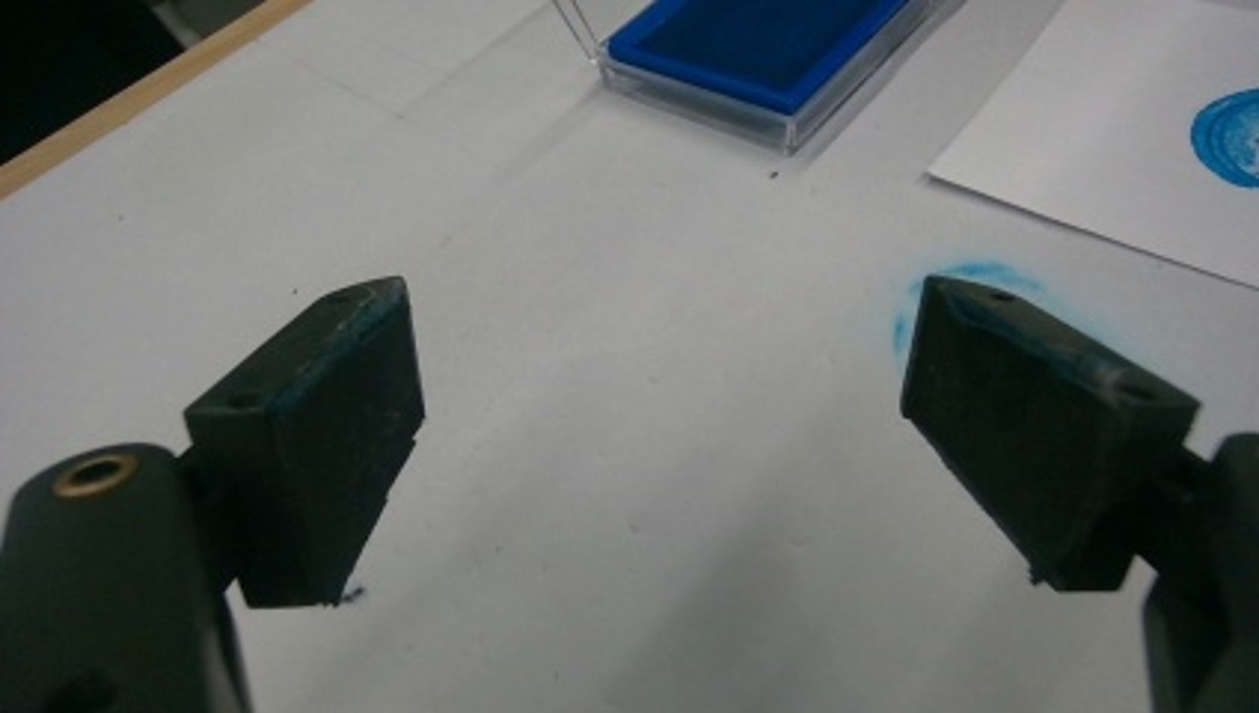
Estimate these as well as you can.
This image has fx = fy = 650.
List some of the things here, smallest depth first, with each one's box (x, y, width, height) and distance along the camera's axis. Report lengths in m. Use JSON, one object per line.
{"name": "white paper sheet", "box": [929, 0, 330, 285], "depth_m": 0.183}
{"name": "blue ink pad", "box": [609, 0, 300, 116], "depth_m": 0.216}

